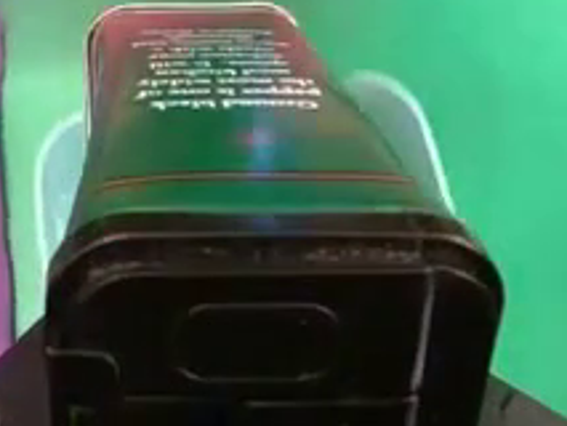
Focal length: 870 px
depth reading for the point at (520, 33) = 0.443 m.
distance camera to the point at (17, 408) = 0.070 m.
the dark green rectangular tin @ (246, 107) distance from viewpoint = 0.082 m.
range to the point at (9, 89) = 0.404 m.
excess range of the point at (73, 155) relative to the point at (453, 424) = 0.286 m.
